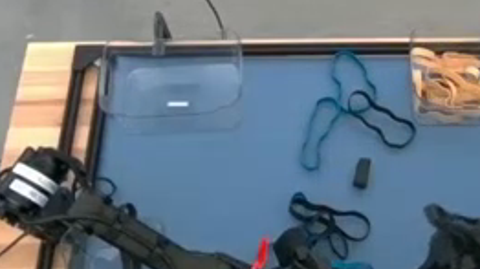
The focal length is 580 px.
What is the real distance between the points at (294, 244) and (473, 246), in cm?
25.4
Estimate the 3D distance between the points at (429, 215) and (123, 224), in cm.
41.6
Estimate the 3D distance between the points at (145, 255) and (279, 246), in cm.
23.7
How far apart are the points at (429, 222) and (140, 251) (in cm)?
39.5
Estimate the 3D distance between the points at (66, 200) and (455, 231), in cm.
58.6
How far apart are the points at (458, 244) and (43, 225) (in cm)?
50.4
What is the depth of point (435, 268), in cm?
82.8
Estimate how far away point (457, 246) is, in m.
0.745
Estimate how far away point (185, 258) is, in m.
0.723
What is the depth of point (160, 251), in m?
0.704
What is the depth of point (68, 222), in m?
0.651
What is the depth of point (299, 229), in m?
0.868
